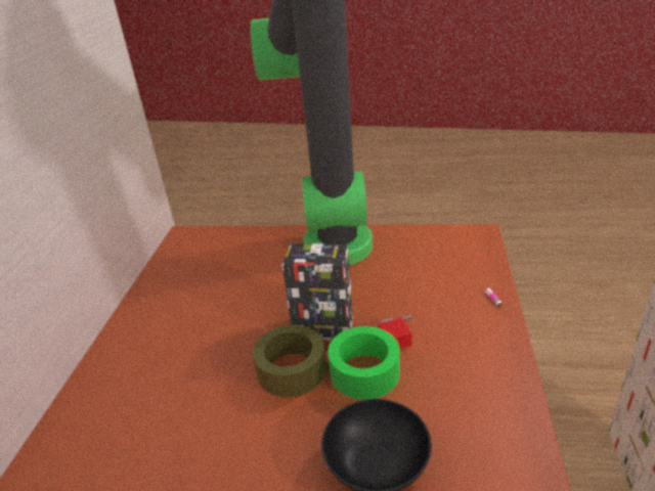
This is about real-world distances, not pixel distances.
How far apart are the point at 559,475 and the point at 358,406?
0.872 feet

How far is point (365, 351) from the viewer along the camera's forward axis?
2.899ft

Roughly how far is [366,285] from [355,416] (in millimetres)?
334

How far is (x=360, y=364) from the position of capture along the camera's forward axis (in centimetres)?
87.3

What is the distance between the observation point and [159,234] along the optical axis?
4.040 feet

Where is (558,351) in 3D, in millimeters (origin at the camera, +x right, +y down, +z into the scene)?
(757, 348, 1789)

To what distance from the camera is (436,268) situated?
1073 millimetres

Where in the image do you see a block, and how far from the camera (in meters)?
(398, 331), 0.890 meters

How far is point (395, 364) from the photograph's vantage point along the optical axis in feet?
2.644

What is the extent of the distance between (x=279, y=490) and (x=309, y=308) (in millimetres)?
288

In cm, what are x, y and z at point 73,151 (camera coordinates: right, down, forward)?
(-42.7, -15.7, 91.4)

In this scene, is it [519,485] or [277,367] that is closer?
[519,485]

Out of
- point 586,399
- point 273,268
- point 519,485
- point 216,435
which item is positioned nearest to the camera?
point 519,485

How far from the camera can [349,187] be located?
1046 millimetres

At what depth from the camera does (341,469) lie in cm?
70.2

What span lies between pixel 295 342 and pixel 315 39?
0.485m

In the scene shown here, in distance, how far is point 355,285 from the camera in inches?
41.23

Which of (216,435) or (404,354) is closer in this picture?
(216,435)

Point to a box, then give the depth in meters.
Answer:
(318, 287), 0.865 meters
